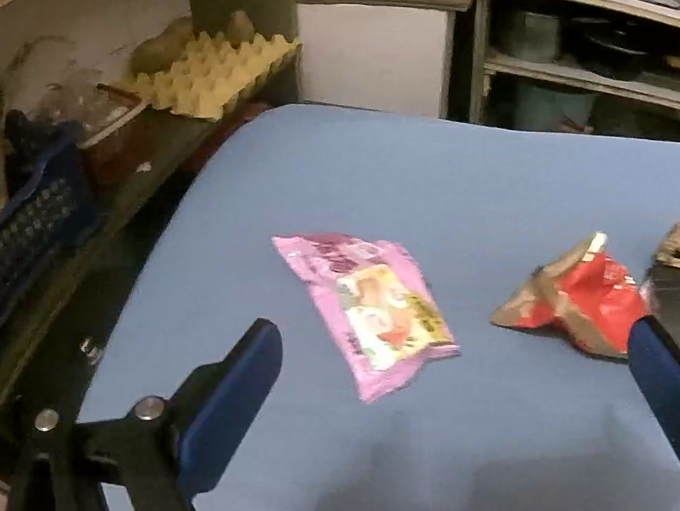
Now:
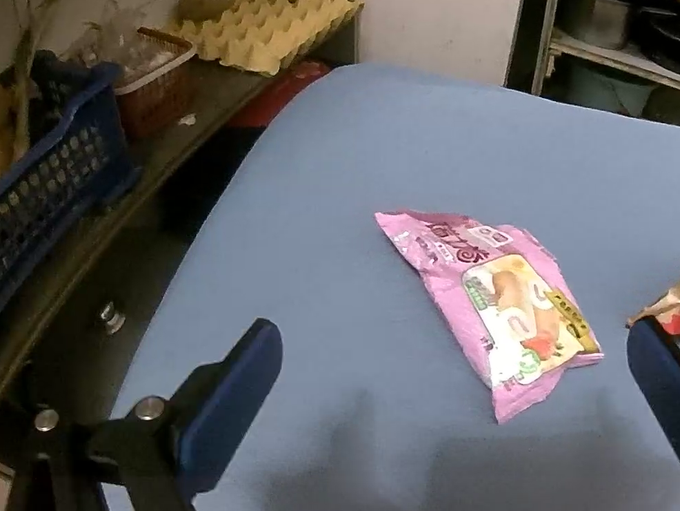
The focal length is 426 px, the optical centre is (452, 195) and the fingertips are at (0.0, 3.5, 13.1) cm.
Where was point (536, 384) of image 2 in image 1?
[393, 370]
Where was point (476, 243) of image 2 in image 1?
[351, 256]
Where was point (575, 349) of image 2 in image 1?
[426, 341]
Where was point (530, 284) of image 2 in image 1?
[389, 288]
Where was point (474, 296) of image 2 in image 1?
[343, 300]
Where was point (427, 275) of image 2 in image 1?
[310, 285]
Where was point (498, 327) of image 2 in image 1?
[359, 323]
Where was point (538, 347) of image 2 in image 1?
[392, 339]
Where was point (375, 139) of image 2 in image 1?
[284, 175]
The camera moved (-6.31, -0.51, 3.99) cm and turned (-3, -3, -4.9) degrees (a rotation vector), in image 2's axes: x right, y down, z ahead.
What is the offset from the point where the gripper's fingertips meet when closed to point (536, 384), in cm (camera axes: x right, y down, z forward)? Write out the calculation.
Same point in image 1: (393, 370)
Lens distortion: too large to triangulate
Depth by eye ≈ 16.9 cm
Right of the camera ≈ 3.6 cm
Down from the camera ≈ 8.2 cm
Offset = (right, down, depth) − fingertips = (3.6, 8.2, 16.9) − (0.0, 3.5, 13.1) = (3.6, 4.7, 3.8) cm
If I closed now, would that point be between the fingertips? no
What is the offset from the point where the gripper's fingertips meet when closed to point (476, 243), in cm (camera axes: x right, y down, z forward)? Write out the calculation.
Same point in image 1: (351, 256)
Lens distortion: small
Without the rotation = (351, 256) rotated by (3, 3, 4.9) degrees = (371, 225)
Parallax in x = 371 − 476 = -105 px
Pixels from centre = 371 − 452 = -81 px
Depth = (focal length × move right − pixels from centre × move ahead) ÷ parallax = (426 × (-6.31) − (-81) × 3.99) ÷ (-105) = (-2688.06 − (-323.19)) ÷ (-105) = -2364.87 ÷ (-105) = 22.5 cm
Right of the camera = (x − centre x) × depth ÷ focal length = (476 − 452) × 22.5 ÷ 426 = 1.3 cm
Down from the camera = (y − centre y) × depth ÷ focal length = (243 − 195) × 22.5 ÷ 426 = 2.5 cm
Offset = (right, down, depth) − fingertips = (1.3, 2.5, 22.5) − (0.0, 3.5, 13.1) = (1.3, -1.0, 9.4) cm
If I closed now, would that point be between the fingertips? no
